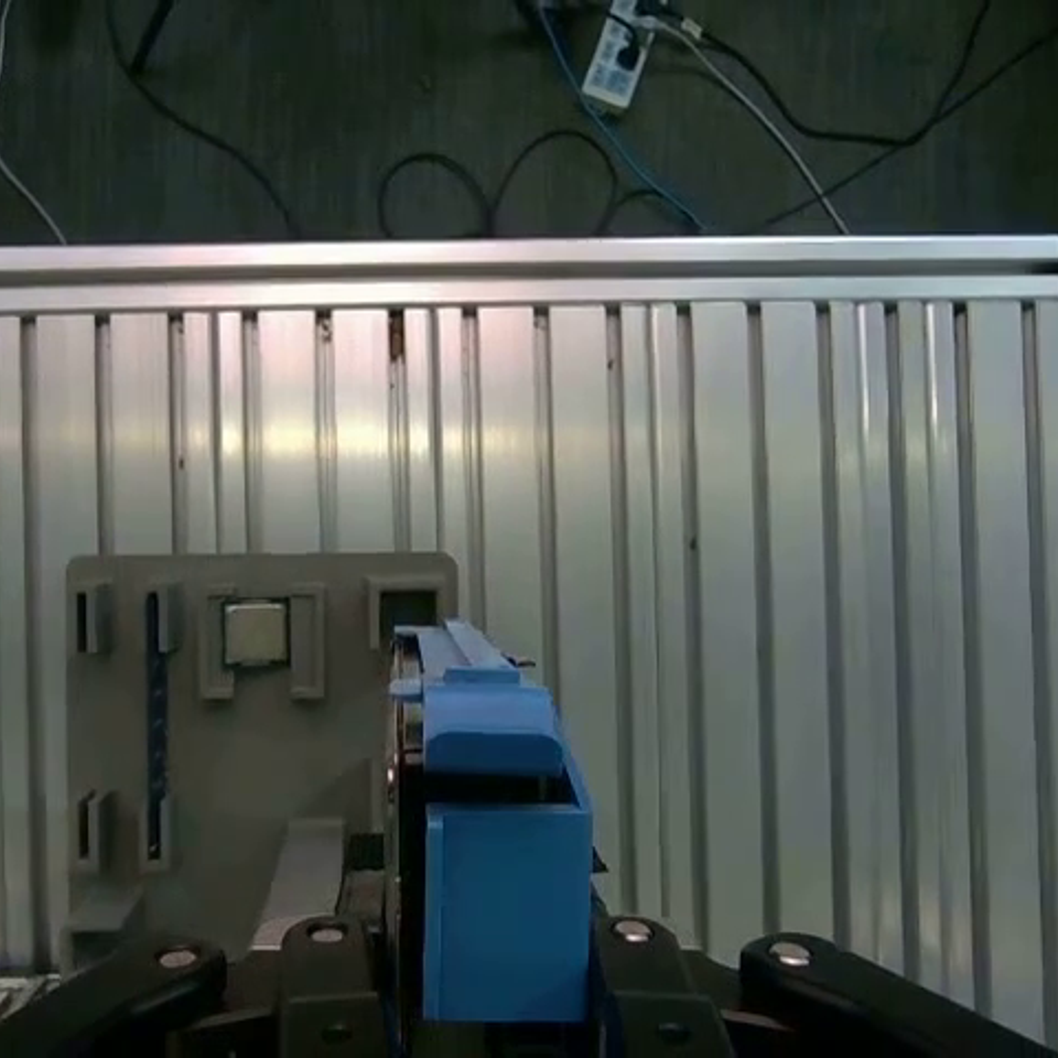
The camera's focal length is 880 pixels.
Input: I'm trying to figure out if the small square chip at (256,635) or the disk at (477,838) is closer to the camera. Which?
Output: The disk
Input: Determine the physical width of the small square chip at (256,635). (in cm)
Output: 3.2 cm
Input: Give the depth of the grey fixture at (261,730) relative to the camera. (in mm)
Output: 464 mm
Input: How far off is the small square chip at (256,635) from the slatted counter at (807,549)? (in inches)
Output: 12.1 in
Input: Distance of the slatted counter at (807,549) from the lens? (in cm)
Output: 48.7 cm
